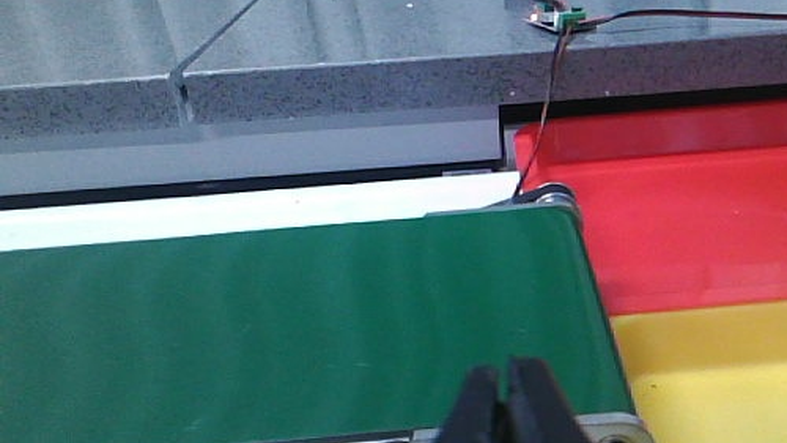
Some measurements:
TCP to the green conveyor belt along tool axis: 18 cm
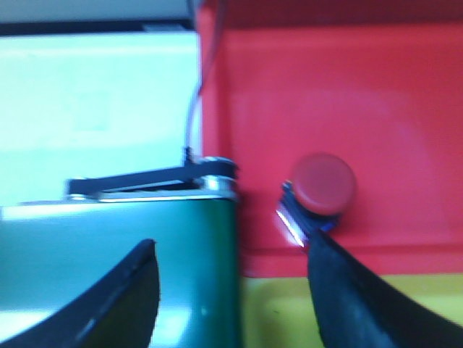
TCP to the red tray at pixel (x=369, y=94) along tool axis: 23 cm
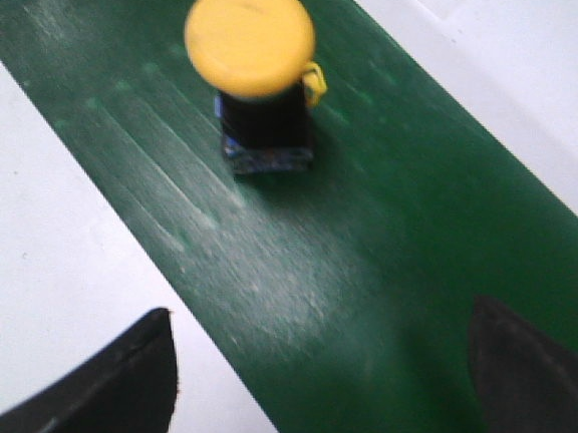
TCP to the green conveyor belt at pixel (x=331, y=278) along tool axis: 8 cm
